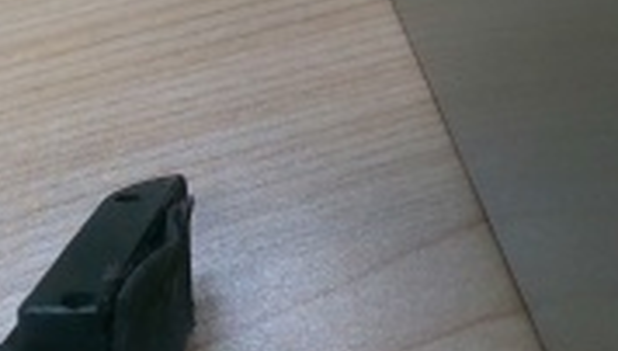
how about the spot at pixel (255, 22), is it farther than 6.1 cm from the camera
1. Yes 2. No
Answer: 1. Yes
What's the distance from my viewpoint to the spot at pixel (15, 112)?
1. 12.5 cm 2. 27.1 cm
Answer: 1. 12.5 cm
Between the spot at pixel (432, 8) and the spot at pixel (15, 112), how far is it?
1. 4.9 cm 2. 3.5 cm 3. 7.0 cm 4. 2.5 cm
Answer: 3. 7.0 cm
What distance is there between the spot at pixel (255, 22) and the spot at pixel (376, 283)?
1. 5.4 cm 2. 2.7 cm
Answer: 1. 5.4 cm
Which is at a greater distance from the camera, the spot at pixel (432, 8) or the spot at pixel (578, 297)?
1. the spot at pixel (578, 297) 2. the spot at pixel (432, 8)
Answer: 2. the spot at pixel (432, 8)
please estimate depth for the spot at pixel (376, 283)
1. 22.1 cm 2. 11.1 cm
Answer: 2. 11.1 cm
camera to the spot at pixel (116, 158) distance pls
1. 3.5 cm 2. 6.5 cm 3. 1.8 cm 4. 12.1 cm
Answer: 4. 12.1 cm
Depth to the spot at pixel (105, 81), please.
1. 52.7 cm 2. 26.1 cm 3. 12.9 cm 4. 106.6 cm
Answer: 3. 12.9 cm
